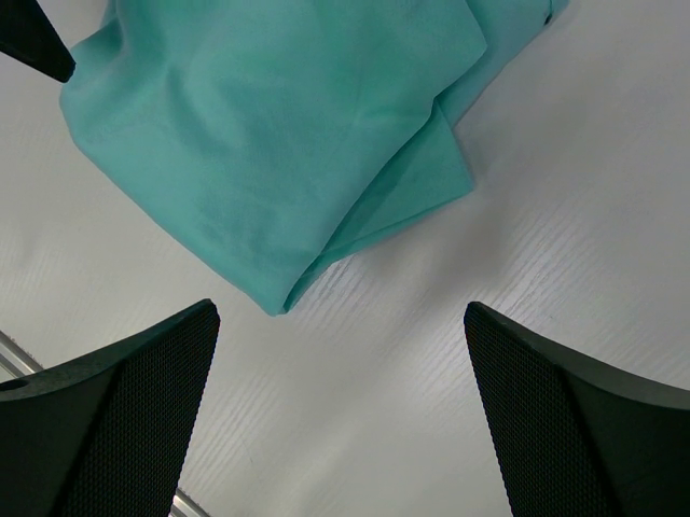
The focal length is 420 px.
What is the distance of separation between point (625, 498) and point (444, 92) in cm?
16.6

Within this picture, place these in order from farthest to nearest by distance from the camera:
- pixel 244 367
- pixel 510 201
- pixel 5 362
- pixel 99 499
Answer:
pixel 5 362 → pixel 244 367 → pixel 510 201 → pixel 99 499

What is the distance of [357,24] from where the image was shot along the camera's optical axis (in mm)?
170

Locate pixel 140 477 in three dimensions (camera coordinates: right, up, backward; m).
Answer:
(-0.046, -0.049, -0.094)

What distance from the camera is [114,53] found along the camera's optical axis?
20.9 centimetres

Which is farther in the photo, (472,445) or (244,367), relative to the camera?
(244,367)

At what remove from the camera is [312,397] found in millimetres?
263

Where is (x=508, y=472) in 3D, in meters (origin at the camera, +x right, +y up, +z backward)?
(0.042, -0.056, -0.109)

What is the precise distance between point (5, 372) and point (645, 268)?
443mm

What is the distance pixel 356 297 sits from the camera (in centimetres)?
24.1

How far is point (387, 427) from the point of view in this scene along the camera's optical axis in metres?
0.254

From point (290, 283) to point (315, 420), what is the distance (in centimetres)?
10.5

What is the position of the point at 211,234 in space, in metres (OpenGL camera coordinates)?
(-0.068, 0.012, -0.213)

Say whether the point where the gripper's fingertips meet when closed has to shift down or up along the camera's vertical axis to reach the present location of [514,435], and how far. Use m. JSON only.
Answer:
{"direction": "down", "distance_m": 0.027}

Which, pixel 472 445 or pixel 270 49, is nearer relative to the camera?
pixel 270 49

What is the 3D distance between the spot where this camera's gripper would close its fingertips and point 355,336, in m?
0.101

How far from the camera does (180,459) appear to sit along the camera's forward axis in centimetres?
11.6

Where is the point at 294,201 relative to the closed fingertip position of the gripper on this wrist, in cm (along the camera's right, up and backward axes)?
(-2.2, 4.5, -5.5)

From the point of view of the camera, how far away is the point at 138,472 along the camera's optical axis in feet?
0.305

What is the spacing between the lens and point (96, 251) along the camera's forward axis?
0.927 ft

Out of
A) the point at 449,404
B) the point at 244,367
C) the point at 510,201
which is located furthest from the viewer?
the point at 244,367

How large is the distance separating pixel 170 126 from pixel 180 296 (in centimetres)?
11.3

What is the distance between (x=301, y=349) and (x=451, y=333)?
90mm

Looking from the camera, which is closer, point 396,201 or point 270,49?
point 270,49

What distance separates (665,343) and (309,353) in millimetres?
186

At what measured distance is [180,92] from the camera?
0.205 metres

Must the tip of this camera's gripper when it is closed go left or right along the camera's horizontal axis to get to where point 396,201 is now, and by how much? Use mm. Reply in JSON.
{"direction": "right", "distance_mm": 27}
